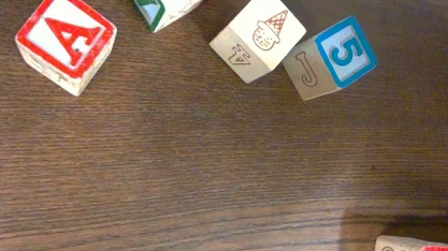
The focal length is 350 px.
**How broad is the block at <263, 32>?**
Maybe 39 millimeters.

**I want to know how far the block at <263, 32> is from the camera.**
The depth is 165 millimeters.

